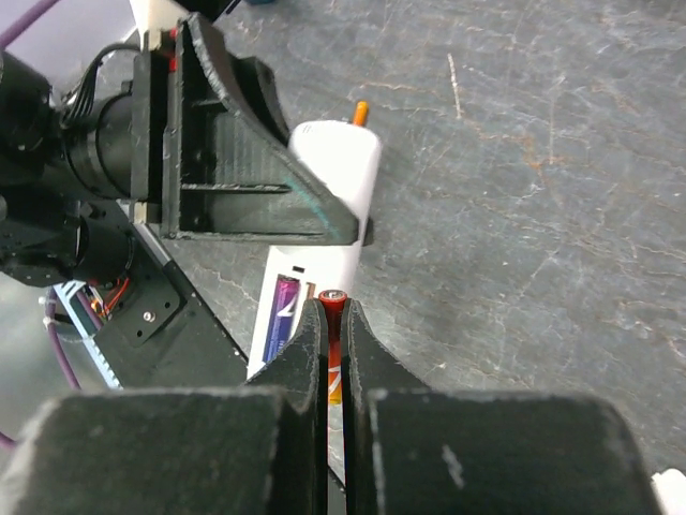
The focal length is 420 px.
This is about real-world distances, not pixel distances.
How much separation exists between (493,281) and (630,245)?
0.104 m

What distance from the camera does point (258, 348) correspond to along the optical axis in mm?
205

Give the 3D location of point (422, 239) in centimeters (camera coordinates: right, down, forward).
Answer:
(7.0, -1.6, 36.1)

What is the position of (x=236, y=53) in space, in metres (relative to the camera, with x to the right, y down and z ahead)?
(-0.117, -0.230, 0.466)

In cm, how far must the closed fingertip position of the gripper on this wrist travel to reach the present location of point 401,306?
21.2

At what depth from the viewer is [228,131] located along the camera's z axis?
19.3 cm

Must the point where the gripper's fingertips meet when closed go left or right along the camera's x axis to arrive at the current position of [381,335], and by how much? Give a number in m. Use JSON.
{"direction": "right", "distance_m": 0.036}

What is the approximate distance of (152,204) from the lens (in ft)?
0.608

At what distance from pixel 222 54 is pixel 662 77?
350mm

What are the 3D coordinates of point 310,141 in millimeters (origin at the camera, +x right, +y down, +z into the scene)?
(-14, -53, 191)

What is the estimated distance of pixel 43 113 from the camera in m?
0.209

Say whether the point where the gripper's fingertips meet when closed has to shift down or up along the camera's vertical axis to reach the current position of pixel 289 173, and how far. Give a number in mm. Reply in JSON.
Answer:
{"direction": "up", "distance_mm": 55}

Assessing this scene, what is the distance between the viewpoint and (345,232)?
17.8 centimetres

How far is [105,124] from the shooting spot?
0.692 ft

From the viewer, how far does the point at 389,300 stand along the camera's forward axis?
35.8 cm

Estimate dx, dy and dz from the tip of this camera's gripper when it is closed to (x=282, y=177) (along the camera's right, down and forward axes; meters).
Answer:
(-0.024, -0.054, 0.036)

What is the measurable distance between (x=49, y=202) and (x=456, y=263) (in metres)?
0.296

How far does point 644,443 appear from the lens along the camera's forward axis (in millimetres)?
32

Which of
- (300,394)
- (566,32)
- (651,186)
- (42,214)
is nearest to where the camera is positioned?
(300,394)

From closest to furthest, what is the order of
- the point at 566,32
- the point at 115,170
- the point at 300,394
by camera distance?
the point at 300,394 → the point at 115,170 → the point at 566,32

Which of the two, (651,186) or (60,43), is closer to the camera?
(651,186)

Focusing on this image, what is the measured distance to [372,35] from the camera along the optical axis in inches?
16.60

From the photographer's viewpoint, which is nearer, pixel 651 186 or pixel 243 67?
pixel 243 67

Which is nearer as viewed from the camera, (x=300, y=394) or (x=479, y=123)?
(x=300, y=394)

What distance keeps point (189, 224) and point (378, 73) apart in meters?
0.295

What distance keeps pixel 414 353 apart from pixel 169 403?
1.063 ft

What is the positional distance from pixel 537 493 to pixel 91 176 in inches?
9.91
